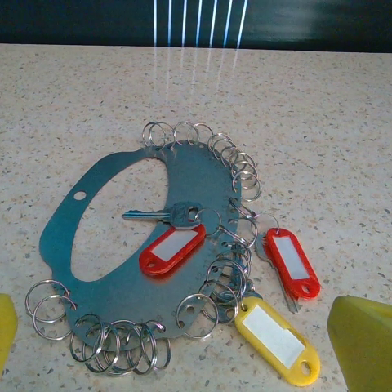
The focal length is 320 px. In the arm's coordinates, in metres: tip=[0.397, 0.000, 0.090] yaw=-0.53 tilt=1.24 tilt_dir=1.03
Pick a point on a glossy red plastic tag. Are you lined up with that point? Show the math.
Glossy red plastic tag: pixel (172, 249)
Where the gripper would land if lowered straight down: (163, 383)
Error right in the image ~ 0.004 m
Error up in the image ~ 0.073 m
Image right, in the arm's axes = (cos(yaw), sin(yaw)) = (cos(-0.53), sin(-0.53)) = (0.863, -0.506)
Image up, in the arm's axes = (-sin(yaw), cos(yaw)) = (0.506, 0.863)
Move = error right * image right + error up * image up = 0.004 * (0.863, -0.506) + 0.073 * (0.506, 0.863) = (0.040, 0.061) m
Goal = tip + move = (0.397, 0.000) + (0.040, 0.061) = (0.437, 0.061) m
Length of the move = sqrt(0.040**2 + 0.061**2) = 0.073 m
Lined up (within 0.02 m)? 0.073 >= 0.02, so no
